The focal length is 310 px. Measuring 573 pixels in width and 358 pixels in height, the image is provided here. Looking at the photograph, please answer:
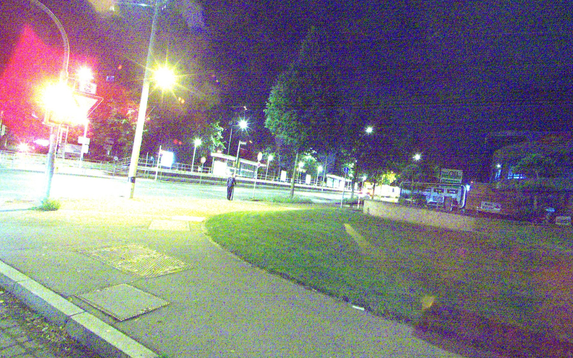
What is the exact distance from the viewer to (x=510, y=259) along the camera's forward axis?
18.0 feet

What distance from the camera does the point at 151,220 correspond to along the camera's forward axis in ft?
27.9

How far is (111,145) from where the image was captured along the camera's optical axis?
61067mm

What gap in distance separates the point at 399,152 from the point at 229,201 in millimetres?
31708

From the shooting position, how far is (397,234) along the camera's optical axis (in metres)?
6.39

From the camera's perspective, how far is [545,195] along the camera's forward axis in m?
11.0

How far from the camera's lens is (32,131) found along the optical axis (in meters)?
43.7

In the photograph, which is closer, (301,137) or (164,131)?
(301,137)

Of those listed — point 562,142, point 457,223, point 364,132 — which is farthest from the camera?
point 562,142

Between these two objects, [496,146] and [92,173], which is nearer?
[92,173]

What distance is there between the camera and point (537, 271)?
5.07 m

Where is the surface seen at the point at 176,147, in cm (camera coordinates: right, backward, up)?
(-2329, -6447, 644)

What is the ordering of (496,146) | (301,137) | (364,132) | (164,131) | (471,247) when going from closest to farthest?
(471,247) < (301,137) < (364,132) < (496,146) < (164,131)

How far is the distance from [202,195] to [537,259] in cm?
1932

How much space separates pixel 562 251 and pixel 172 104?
74982mm

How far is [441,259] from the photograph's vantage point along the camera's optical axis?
17.4 ft

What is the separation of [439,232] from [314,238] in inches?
107

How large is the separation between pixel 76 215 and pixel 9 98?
4612cm

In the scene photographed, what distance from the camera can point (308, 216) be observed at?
8463 millimetres

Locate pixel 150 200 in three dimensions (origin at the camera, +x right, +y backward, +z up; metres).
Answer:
(-6.21, -13.91, -0.93)

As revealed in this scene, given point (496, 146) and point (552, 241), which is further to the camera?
point (496, 146)

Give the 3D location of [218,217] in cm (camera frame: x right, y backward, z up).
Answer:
(-218, -981, -119)

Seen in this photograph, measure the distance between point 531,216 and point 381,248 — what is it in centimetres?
800
